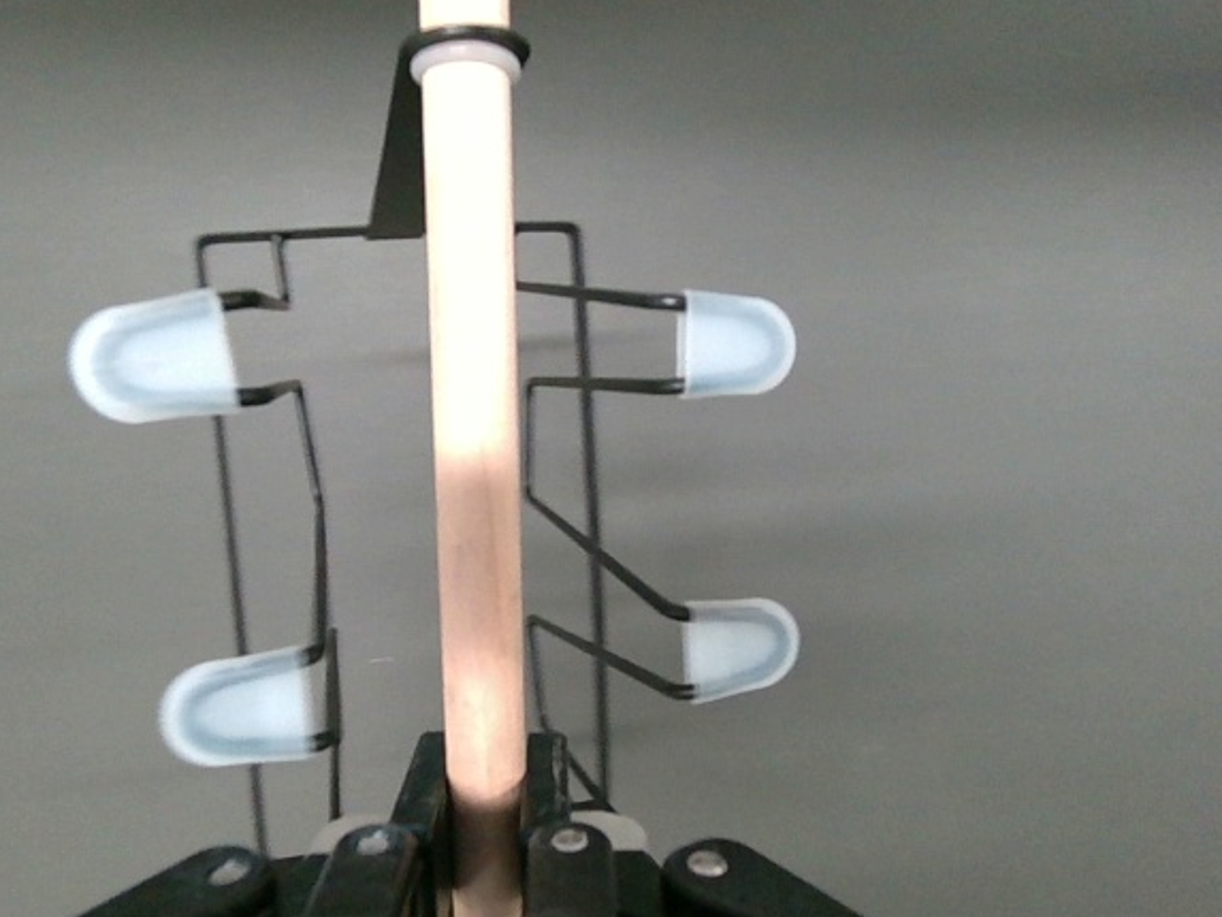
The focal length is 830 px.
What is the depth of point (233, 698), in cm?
14.8
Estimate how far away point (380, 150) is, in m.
0.47
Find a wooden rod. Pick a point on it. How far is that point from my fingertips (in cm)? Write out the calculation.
Where the fingertips would meet: at (494, 818), depth: about 16.4 cm
Wooden rod: at (465, 97), depth: about 12.1 cm
Forward = object depth - fingertip depth = 12.1 - 16.4 = -4.3 cm
Right of the fingertips: about -0.2 cm
Down from the fingertips: about -12.3 cm
Total distance = sqrt(forward^2 + right^2 + down^2) = sqrt((-4.3)^2 + (-0.2)^2 + (-12.3)^2) = 13.0 cm
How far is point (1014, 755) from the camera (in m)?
0.55
